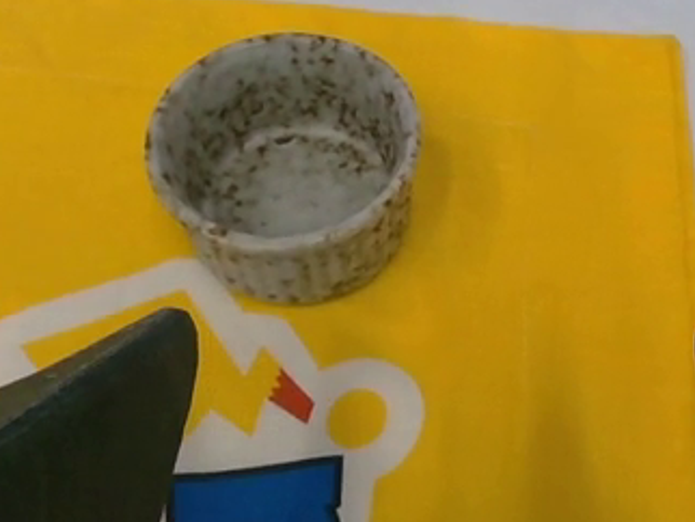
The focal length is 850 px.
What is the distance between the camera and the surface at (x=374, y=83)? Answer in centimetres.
23.9 centimeters or so.
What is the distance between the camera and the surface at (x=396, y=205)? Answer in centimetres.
22.2 centimeters or so.
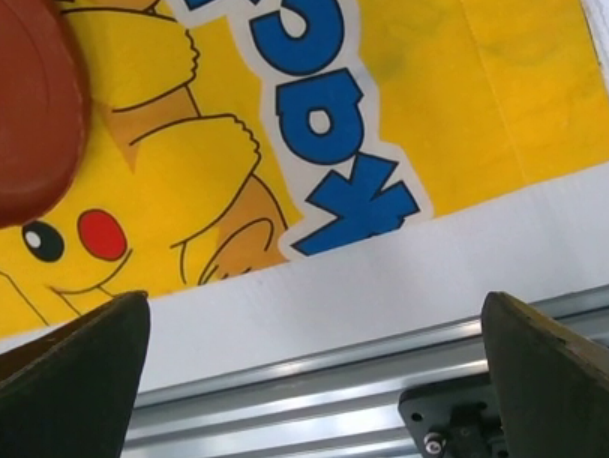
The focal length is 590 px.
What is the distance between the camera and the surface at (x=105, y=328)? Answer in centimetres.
12.1 centimeters or so.
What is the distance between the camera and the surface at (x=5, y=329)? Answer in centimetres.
42.5 centimeters or so.
